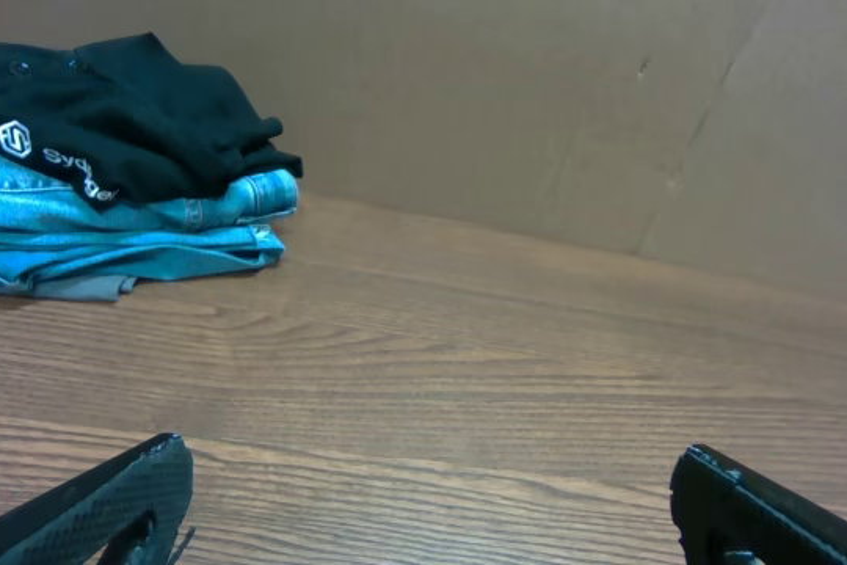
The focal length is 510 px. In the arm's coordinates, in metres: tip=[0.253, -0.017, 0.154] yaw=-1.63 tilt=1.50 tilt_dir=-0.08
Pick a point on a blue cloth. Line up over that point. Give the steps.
Blue cloth: at (24, 242)
Where the gripper would land: below the picture
Error right in the picture ~ -0.237 m
Error up in the picture ~ 0.221 m
Picture right, in the arm's axes = (cos(yaw), sin(yaw)) = (cos(-1.63), sin(-1.63)) = (-0.059, -0.998)
Picture up, in the arm's axes = (-sin(yaw), cos(yaw)) = (0.998, -0.059)
Move = error right * picture right + error up * picture up = -0.237 * (-0.059, -0.998) + 0.221 * (0.998, -0.059) = (0.235, 0.223) m
Goal = tip + move = (0.253, -0.017) + (0.235, 0.223) = (0.488, 0.206) m
Distance to move = sqrt(0.235**2 + 0.223**2) = 0.324 m
Lined up to begin with (within 0.02 m)? 0.324 >= 0.02, so no
